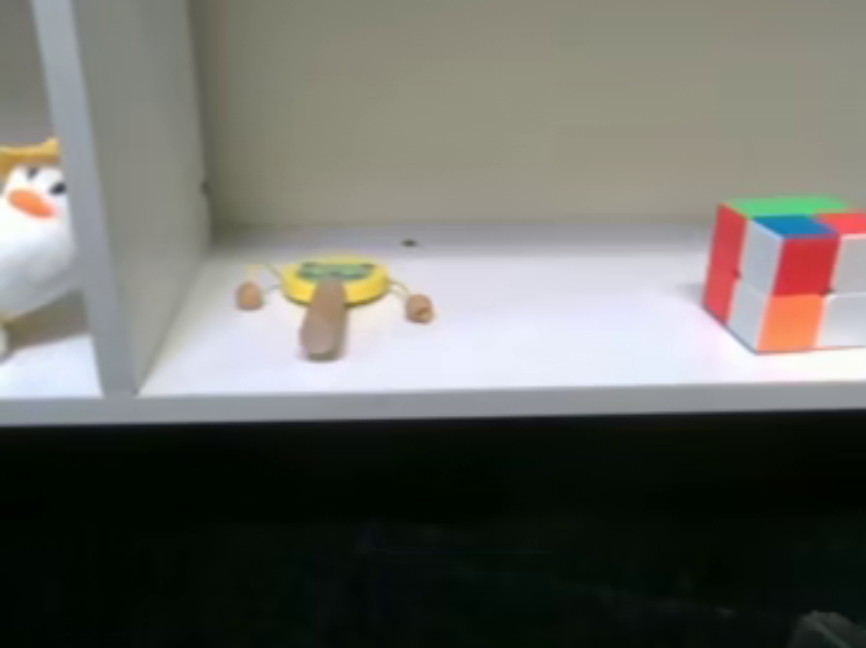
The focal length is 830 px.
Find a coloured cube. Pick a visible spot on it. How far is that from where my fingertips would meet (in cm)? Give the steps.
Where the fingertips would meet: pixel (389, 620), depth ≈ 9.9 cm
Coloured cube: pixel (801, 265), depth ≈ 31.6 cm
Ahead = object depth - fingertip depth = 31.6 - 9.9 = 21.7 cm
Right of the fingertips ≈ 15.8 cm
Down from the fingertips ≈ -6.8 cm
Straight-line distance = √(ahead² + right² + down²) = √(21.7² + 15.8² + (-6.8)²) = 27.7 cm
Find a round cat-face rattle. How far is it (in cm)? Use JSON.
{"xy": [331, 283], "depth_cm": 38.3}
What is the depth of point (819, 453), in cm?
41.8
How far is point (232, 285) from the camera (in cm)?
41.1
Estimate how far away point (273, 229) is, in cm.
48.0
